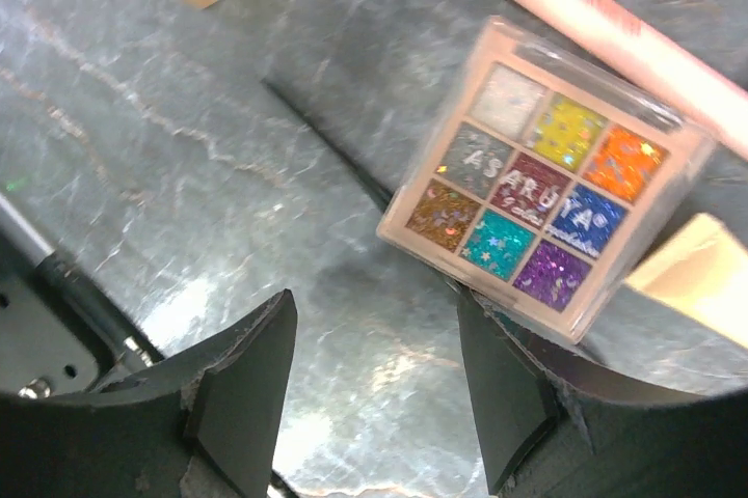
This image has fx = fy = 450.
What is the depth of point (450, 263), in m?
0.142
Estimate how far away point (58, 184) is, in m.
0.177
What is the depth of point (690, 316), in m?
0.142
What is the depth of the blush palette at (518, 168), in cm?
13.3
